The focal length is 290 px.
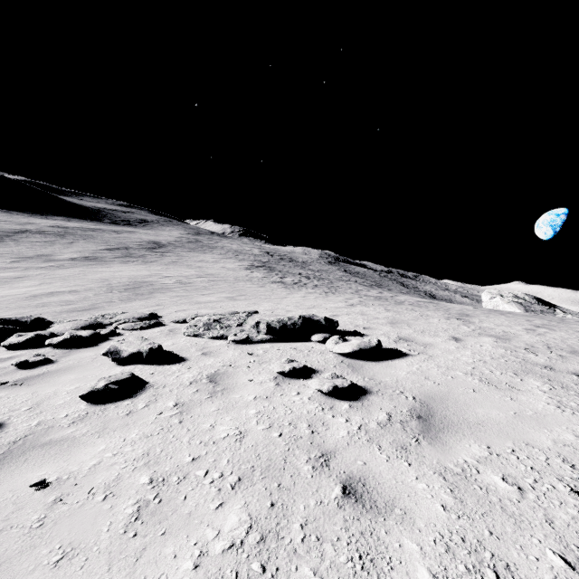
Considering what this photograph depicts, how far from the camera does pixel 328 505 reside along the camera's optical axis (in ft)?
6.46

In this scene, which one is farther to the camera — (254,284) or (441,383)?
(254,284)

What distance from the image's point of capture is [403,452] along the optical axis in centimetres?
250

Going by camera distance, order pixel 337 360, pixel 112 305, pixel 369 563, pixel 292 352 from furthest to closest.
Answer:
1. pixel 112 305
2. pixel 292 352
3. pixel 337 360
4. pixel 369 563

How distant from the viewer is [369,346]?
512 centimetres

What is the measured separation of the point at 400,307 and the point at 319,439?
11.8 m

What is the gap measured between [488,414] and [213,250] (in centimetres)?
6085

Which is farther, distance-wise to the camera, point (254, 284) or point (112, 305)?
point (254, 284)

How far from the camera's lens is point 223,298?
1520 cm

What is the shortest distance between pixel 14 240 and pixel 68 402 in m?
46.3

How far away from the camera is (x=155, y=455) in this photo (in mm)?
2605

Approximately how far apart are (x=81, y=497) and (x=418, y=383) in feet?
12.5

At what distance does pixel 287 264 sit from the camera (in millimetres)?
60969

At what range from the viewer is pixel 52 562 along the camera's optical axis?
1688mm

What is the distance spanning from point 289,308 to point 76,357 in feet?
25.0

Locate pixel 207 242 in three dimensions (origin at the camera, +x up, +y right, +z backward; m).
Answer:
(12.02, -21.12, -74.69)

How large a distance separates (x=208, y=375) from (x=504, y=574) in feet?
12.5

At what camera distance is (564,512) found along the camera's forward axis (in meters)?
1.86

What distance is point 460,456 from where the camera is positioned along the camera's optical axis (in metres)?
2.43

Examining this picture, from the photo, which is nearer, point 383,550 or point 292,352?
point 383,550

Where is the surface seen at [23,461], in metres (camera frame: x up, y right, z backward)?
(-1.57, -2.42, -2.63)

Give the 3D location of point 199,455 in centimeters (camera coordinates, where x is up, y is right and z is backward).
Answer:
(-147, -80, -256)

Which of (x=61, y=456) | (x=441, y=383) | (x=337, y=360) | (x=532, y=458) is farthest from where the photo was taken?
(x=337, y=360)
